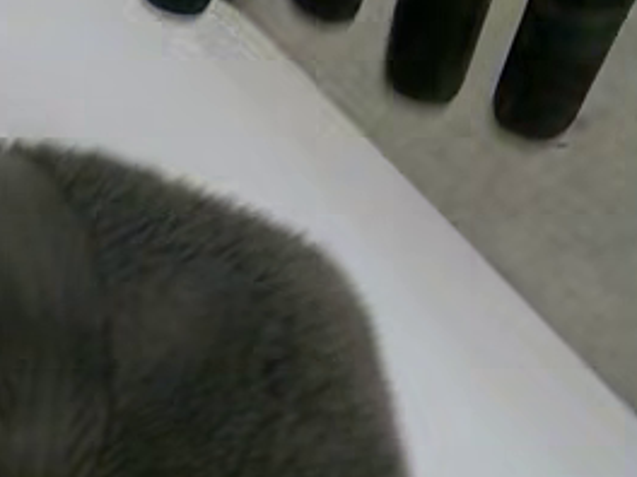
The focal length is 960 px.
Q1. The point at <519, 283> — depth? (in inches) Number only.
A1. 24.6

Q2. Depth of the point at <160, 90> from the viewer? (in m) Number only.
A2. 0.511

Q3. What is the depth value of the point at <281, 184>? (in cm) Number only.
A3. 51.0

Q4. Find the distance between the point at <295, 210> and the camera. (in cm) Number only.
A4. 48.7

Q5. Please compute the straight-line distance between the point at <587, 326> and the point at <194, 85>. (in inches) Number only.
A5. 10.7

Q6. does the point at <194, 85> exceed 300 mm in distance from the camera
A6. Yep

